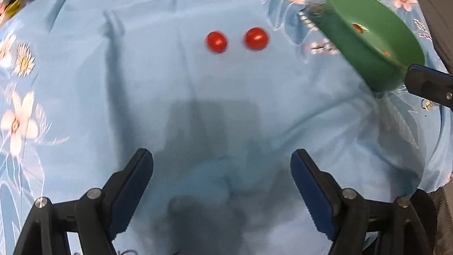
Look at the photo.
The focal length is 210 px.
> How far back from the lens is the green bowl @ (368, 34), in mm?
326 millimetres
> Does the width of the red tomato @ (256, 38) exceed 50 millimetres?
no
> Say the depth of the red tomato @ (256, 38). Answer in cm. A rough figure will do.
26 centimetres
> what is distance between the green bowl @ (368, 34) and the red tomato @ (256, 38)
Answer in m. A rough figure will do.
0.26 metres
